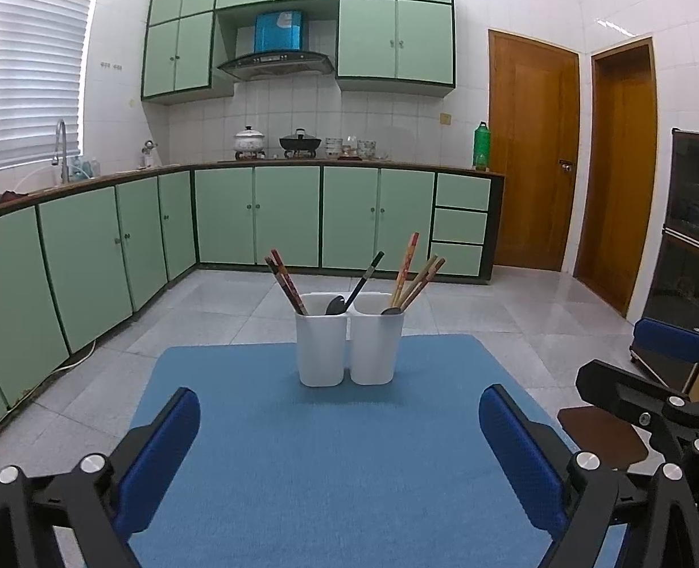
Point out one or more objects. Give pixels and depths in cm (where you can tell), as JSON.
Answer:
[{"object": "dark spoon", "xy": [359, 284]}, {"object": "blue mat", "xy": [339, 498], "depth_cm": 31.4}]

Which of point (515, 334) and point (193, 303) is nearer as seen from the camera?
point (515, 334)

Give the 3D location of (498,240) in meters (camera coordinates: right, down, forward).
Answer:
(1.256, -0.367, 2.740)

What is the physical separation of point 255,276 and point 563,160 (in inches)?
104.94

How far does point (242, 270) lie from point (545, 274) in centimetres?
248.3

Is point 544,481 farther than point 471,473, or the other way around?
point 471,473

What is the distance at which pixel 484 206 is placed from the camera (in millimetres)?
2127

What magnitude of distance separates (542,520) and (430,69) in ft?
7.887

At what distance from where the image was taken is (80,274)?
1.208 meters

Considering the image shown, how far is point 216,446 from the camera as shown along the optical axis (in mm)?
366

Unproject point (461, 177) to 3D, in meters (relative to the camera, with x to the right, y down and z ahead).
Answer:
(0.716, -0.679, 2.074)

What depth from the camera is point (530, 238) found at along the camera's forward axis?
8.894 feet

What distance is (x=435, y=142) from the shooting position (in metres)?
2.495

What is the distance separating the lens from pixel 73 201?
3.666 ft

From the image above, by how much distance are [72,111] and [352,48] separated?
1.839m

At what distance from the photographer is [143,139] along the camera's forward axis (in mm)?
2223

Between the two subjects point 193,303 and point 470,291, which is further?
point 470,291

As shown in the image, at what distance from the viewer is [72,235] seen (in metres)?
1.138
